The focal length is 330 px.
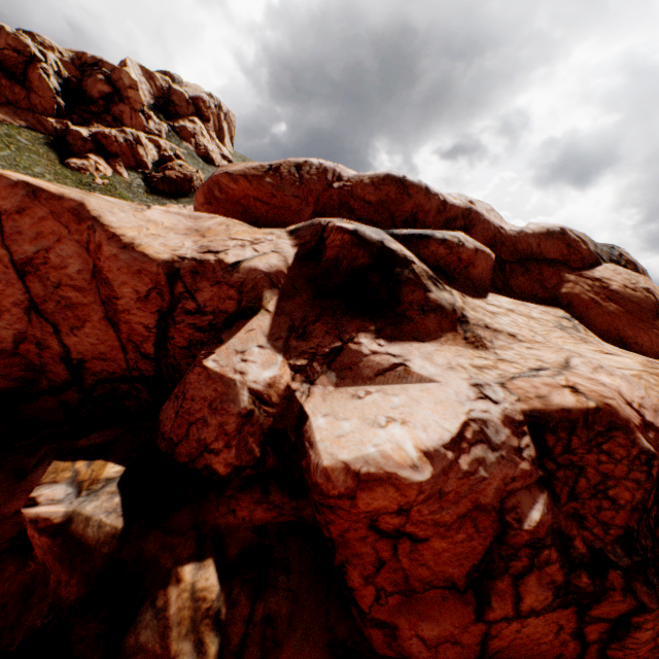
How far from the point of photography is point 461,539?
9.26m

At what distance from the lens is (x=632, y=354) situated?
1496 cm

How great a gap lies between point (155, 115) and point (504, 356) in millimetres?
80348

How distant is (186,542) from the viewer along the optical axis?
9.82m

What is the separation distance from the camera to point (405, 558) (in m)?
9.63

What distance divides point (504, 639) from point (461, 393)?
22.8 ft

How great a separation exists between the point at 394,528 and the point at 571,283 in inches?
798

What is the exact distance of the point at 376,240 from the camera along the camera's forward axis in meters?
17.3

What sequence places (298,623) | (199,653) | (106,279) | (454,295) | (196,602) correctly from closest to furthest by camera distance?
(199,653), (196,602), (298,623), (106,279), (454,295)

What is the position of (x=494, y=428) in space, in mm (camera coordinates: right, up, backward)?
(5168, -3108, -10305)

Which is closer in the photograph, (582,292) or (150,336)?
(150,336)

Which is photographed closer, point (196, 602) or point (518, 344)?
point (196, 602)

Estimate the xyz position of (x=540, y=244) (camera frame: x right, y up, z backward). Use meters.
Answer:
(14.86, 5.99, -23.25)

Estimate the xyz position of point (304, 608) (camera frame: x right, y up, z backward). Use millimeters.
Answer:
(-758, -8374, -9906)

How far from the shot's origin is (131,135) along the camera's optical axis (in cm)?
5412

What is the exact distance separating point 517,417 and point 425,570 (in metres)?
5.50

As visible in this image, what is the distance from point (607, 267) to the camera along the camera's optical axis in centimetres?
2341

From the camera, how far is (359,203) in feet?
72.4

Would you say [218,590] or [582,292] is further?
[582,292]

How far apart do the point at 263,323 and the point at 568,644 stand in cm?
1450

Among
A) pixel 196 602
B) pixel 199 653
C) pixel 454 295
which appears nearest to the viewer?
pixel 199 653

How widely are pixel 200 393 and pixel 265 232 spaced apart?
11022mm

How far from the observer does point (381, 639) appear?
942 centimetres
